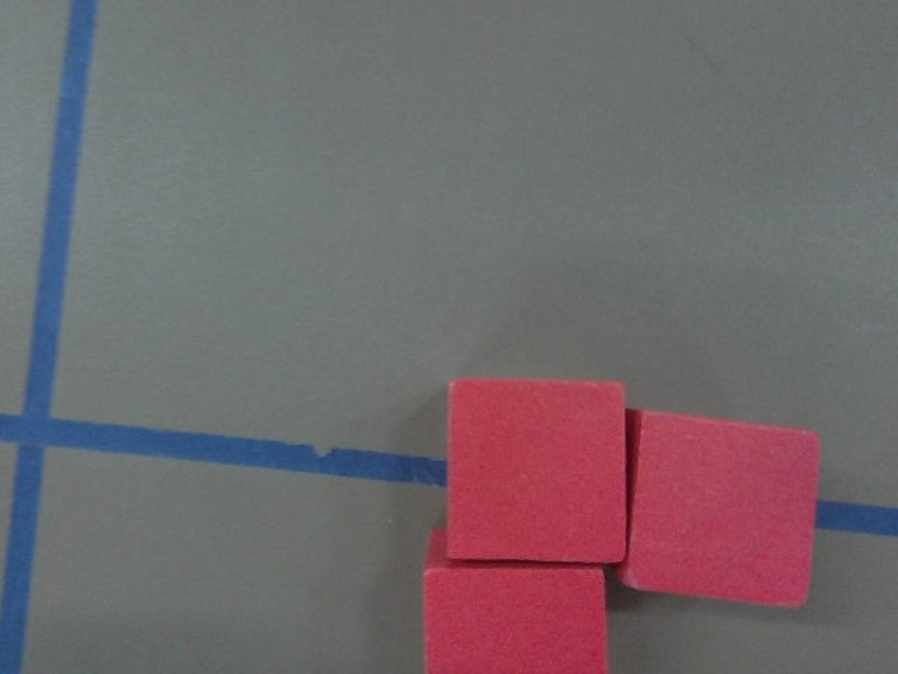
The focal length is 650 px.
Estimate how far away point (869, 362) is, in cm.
23.5
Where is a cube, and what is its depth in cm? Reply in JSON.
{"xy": [497, 617], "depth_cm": 18.3}
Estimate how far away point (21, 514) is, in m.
0.23
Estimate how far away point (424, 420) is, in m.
0.23
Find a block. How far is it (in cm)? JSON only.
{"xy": [538, 448], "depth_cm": 18.7}
